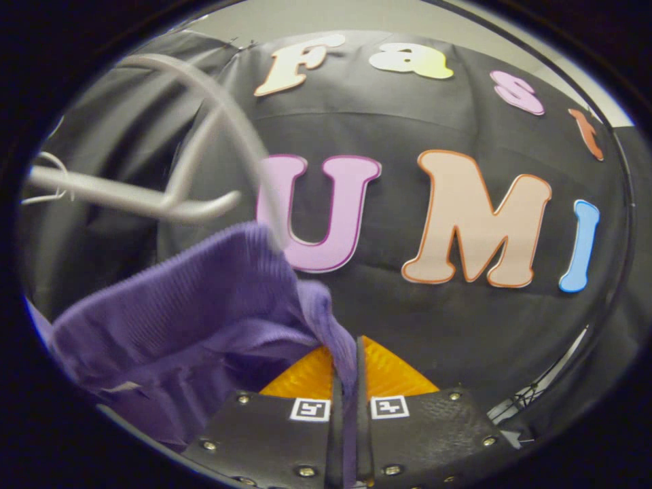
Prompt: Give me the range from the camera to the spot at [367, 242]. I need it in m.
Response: 0.448m

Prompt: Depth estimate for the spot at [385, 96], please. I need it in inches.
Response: 15.6in

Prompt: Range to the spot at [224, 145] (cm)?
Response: 52.9cm

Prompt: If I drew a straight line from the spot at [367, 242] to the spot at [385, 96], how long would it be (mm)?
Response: 411mm

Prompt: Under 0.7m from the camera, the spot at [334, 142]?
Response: yes

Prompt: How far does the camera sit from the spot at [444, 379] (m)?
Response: 0.420m

